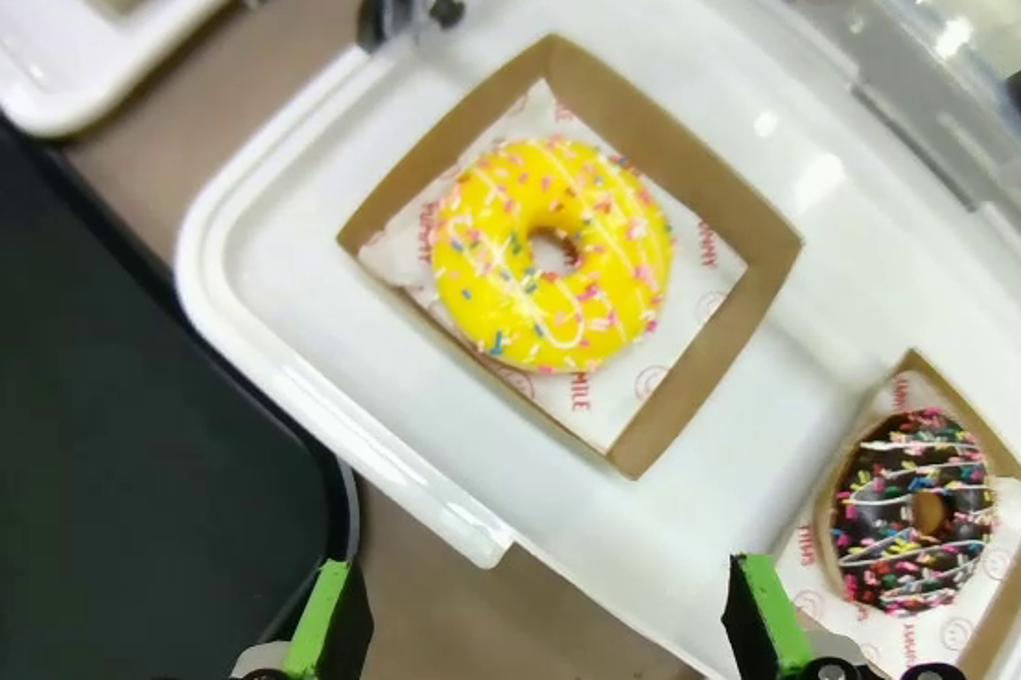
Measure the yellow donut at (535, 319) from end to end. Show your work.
Physical size ~ 8.8 cm
Edge pixels: (483, 157), (615, 350)
Apparent size = sqrt((615 - 483)**2 + (350 - 157)**2) = 234 px
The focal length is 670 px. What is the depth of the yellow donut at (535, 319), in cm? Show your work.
Depth = focal length * physical size / apparent size = 670 * 8.8 / 234 = 25.2 cm
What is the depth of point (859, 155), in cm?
32.7
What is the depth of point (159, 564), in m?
0.222
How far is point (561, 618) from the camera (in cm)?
25.8
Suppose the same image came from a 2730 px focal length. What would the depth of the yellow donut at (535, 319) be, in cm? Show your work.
Depth = focal length * physical size / apparent size = 2730 * 8.8 / 234 = 102.7 cm
